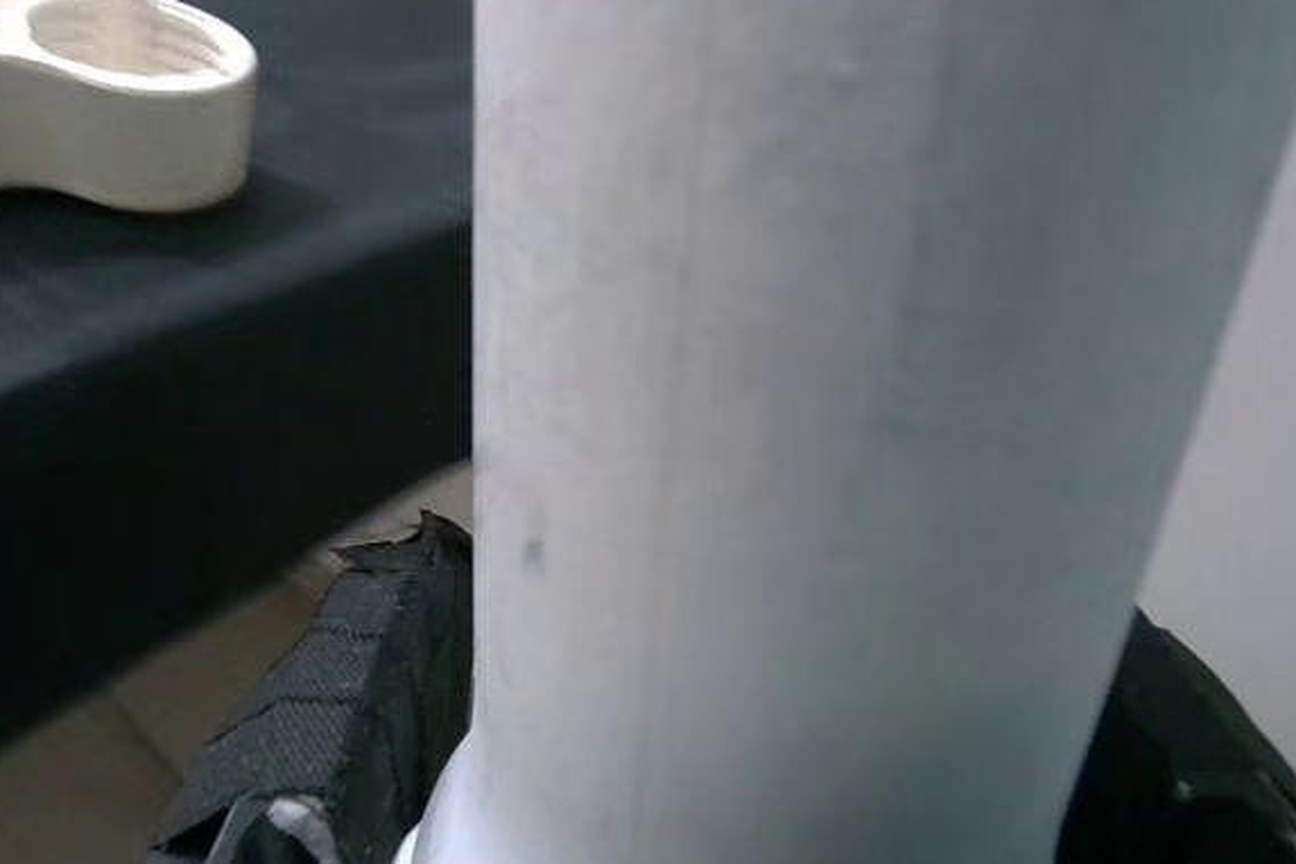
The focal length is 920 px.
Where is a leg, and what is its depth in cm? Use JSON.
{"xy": [847, 417], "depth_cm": 4.8}
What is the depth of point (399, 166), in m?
0.302
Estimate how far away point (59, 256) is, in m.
0.239
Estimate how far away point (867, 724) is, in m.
0.053
